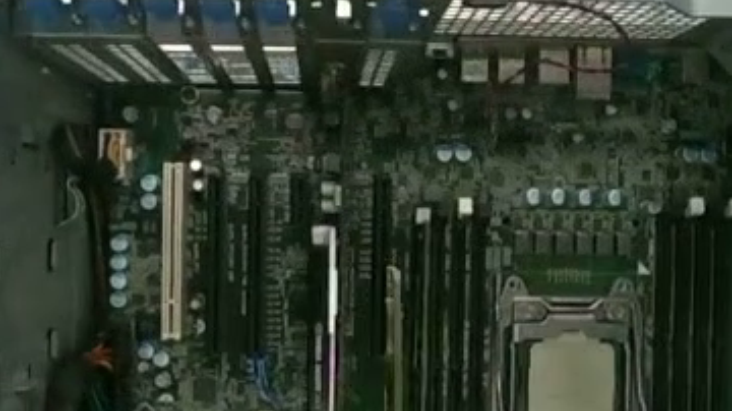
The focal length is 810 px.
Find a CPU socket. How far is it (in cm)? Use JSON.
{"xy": [566, 353], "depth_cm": 40.0}
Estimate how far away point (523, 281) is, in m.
0.406
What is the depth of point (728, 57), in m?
0.352
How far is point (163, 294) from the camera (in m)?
0.385
